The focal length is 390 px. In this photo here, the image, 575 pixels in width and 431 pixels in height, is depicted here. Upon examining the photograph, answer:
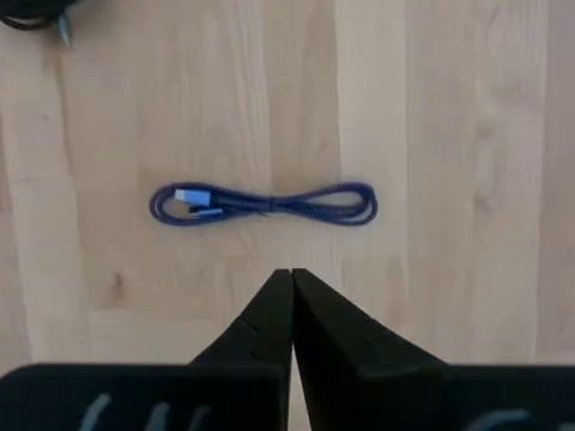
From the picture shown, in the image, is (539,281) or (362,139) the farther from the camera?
(539,281)

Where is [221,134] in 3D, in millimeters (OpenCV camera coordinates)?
(-45, -54, 258)

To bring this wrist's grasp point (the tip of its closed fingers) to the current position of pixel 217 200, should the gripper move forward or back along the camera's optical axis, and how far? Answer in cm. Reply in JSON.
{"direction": "forward", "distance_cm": 14.7}

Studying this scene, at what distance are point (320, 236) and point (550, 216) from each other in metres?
0.160

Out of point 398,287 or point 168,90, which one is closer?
point 168,90

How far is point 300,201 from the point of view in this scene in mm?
266

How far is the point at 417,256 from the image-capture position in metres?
0.281

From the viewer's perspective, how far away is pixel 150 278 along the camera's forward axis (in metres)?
0.267

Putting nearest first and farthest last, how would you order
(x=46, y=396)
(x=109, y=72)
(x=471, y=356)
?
(x=46, y=396)
(x=109, y=72)
(x=471, y=356)

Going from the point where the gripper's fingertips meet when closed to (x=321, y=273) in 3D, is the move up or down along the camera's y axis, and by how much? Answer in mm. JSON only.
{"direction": "down", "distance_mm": 22}

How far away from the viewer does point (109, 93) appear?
9.78 inches

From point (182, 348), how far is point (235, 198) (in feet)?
0.386

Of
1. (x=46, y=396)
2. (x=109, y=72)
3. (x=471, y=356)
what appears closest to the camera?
(x=46, y=396)

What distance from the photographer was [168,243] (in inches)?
10.43

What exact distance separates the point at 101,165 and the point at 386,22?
0.212m

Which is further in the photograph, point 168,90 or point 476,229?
point 476,229

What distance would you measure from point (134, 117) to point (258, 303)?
21.3cm

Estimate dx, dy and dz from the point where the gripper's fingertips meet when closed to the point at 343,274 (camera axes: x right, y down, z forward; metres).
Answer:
(0.038, 0.023, 0.169)

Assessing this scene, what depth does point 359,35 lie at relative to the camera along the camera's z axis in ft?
0.845

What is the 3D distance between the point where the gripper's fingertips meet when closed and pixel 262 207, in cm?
15.5

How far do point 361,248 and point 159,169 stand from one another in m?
0.149

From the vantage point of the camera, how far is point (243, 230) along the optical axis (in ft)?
0.880

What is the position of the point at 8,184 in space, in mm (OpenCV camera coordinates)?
(-193, -21, 250)

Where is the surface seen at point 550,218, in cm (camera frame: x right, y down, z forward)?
(18.1, 0.2, 28.5)

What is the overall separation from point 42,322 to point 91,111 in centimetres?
15.6

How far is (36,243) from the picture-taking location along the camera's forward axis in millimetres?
257

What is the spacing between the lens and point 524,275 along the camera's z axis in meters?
0.289
